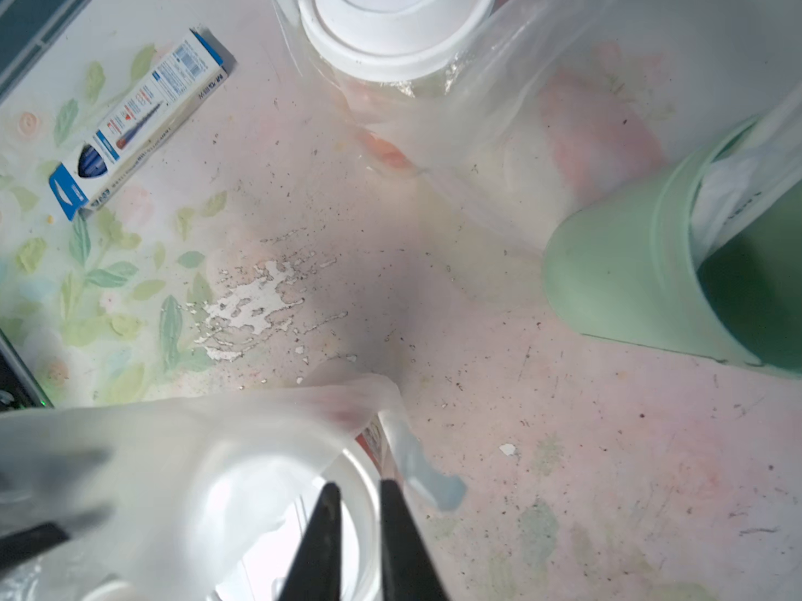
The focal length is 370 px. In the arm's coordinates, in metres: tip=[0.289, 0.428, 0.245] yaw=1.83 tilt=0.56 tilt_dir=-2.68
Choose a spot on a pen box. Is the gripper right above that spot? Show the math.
Pen box: pixel (139, 123)
Spot straight below the gripper: (386, 373)
Error right in the image ≈ -0.230 m
Error up in the image ≈ 0.214 m
Image right, in the arm's axes = (cos(yaw), sin(yaw)) = (cos(1.83), sin(1.83)) = (-0.256, 0.967)
Image up, in the arm's axes = (-sin(yaw), cos(yaw)) = (-0.967, -0.256)
Move = error right × image right + error up × image up = -0.230 × (-0.256, 0.967) + 0.214 × (-0.967, -0.256) = (-0.148, -0.277) m
New position = tip + move = (0.289, 0.428) + (-0.148, -0.277) = (0.141, 0.151) m
Distance to move = √((-0.148)² + (-0.277)²) = 0.314 m
Lined up (within 0.02 m)? 0.314 ≥ 0.02, so no
